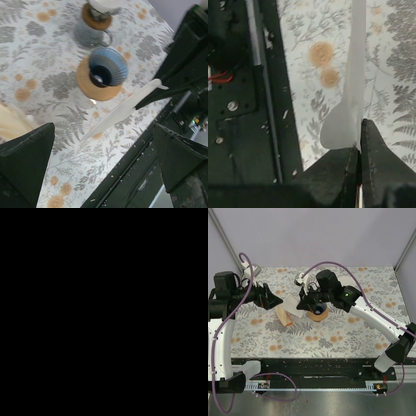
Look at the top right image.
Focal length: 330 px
Say which is nearer to the lens: the spot at (210, 126) or the spot at (388, 86).
(A) the spot at (210, 126)
(B) the spot at (388, 86)
Answer:
(B)
How long would a straight line from the spot at (313, 86) to the spot at (344, 66) be?
(A) 1.5 cm
(B) 0.8 cm
(C) 5.4 cm
(D) 2.8 cm
Answer:
(C)
Report the depth value at the spot at (313, 86).
(A) 28.7 cm
(B) 48.7 cm
Answer:
(B)
Find the depth of the spot at (260, 134).
(A) 81.4 cm
(B) 49.8 cm
(C) 18.7 cm
(D) 30.5 cm
Answer:
(B)
Looking at this photo, what's the depth of the spot at (294, 7)?
(A) 30.1 cm
(B) 52.4 cm
Answer:
(B)
